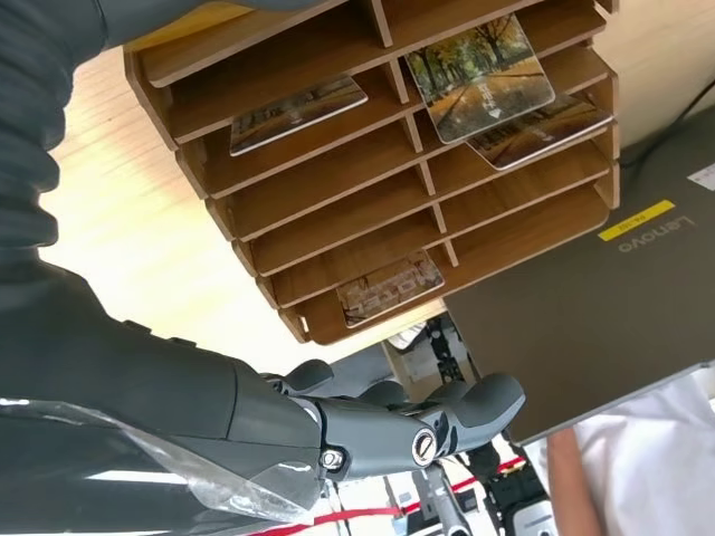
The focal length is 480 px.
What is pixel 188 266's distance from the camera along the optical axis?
0.422 m

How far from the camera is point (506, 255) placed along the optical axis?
285mm

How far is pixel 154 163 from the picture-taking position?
1.056 feet

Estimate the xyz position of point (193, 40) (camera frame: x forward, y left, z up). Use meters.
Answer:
(0.200, 0.067, 0.093)

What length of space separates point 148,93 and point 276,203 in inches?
2.97

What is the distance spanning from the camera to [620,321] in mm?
344

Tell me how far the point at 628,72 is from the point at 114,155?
41.0cm

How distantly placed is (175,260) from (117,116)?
0.151 meters

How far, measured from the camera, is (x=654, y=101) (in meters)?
0.448

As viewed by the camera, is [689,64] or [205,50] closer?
[205,50]

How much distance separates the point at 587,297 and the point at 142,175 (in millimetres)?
339

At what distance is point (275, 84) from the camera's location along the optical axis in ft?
0.698

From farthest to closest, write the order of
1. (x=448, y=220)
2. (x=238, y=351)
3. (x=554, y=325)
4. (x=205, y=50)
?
(x=238, y=351)
(x=554, y=325)
(x=448, y=220)
(x=205, y=50)

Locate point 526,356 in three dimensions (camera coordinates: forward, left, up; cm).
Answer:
(35.8, -12.8, -6.7)

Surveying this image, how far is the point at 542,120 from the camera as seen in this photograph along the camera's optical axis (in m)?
0.223

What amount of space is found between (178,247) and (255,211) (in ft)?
0.583

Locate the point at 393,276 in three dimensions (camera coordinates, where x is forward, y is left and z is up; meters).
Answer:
(0.264, -0.020, -0.005)

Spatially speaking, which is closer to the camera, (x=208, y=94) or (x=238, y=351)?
(x=208, y=94)

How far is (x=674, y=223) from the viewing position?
1.282ft

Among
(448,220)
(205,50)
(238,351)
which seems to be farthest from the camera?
(238,351)

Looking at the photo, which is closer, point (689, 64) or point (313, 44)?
point (313, 44)

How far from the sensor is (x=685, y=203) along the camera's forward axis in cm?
40.0

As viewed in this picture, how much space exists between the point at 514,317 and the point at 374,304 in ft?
0.611
